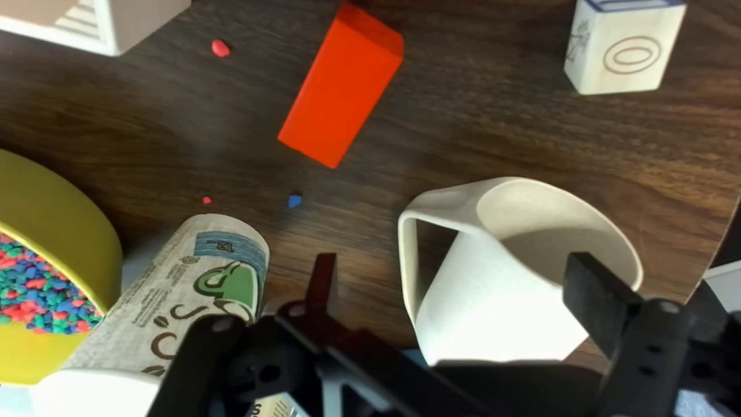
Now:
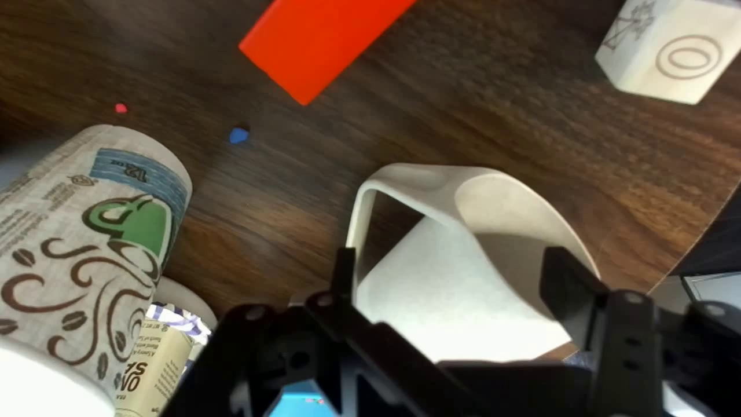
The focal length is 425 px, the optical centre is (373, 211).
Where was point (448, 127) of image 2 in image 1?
[459, 154]
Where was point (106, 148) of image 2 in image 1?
[201, 232]
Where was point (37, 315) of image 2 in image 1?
hidden
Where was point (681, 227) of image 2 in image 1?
[715, 193]
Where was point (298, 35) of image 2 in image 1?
[316, 120]
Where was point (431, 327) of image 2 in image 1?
[480, 327]
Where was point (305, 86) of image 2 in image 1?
[330, 154]
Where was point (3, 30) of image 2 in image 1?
[122, 164]
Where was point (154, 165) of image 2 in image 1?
[237, 238]
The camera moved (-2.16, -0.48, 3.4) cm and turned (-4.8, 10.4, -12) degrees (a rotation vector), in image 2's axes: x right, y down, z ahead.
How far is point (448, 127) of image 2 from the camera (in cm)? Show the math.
Same point in image 1: (459, 154)
Lens distortion: small
With the camera's turn undone = (459, 154) rotated by (4.8, -10.4, 12) degrees = (395, 130)
Shift in x = 395 - 448 = -53 px
Pixels from centre = 395 - 373 = 22 px
Depth = (focal length · move right - pixels from centre · move ahead) / shift = (425 · (-2.16) - 22 · 3.4) / (-53) = (-918 - 74.8) / (-53) = -992.8 / (-53) = 18.7 cm
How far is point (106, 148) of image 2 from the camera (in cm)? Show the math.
Same point in image 1: (201, 232)
Lens distortion: small
With the camera's turn undone = (201, 232) rotated by (4.8, -10.4, 12) degrees = (106, 148)
Shift in x = 106 - 106 = 0 px, too small to triangulate
Depth ≈ 18.2 cm
